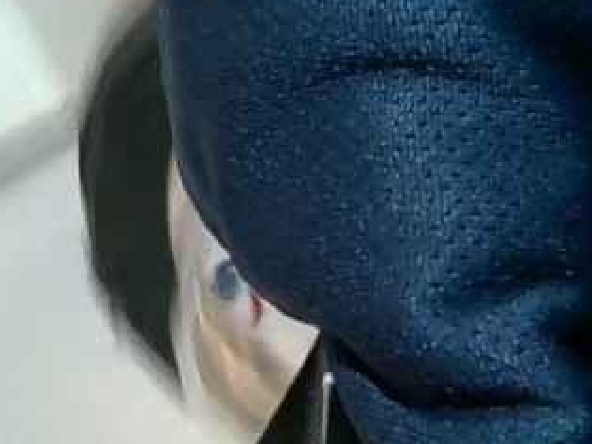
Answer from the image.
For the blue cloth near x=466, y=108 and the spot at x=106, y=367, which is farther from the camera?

the spot at x=106, y=367

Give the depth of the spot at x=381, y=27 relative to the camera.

7 centimeters

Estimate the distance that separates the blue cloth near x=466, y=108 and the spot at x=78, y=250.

133 centimeters

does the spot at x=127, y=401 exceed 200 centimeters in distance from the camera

no

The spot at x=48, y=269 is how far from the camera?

133 centimeters

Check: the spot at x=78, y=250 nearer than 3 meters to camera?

yes

